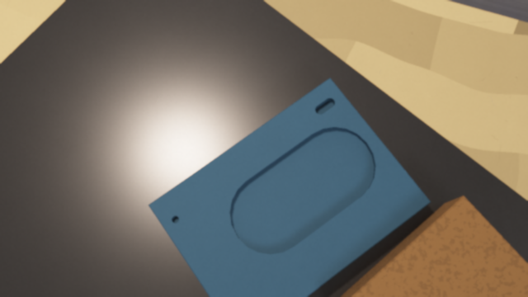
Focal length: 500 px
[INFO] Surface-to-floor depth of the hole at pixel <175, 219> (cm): 0.4
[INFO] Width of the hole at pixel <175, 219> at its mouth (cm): 0.4
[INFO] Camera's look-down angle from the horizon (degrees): 76
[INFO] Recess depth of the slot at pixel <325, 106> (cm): 0.6
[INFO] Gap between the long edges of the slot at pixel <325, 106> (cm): 0.6
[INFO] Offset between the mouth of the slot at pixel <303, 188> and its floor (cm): 0.5
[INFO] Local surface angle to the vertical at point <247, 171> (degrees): 90
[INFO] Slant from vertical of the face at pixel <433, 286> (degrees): 90
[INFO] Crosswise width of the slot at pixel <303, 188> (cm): 4.7
